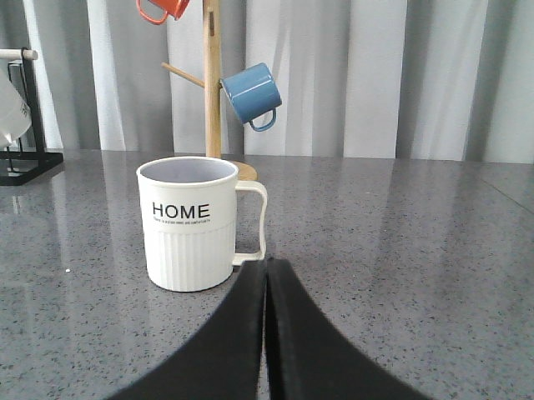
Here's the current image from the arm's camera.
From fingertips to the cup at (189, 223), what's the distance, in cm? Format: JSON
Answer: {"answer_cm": 19.3}
